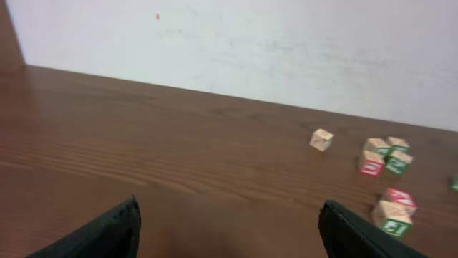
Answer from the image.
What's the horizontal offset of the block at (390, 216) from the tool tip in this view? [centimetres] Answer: right by 20.4 cm
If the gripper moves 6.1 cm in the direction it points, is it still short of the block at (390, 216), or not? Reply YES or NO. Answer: YES
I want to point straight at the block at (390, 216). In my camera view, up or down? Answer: down
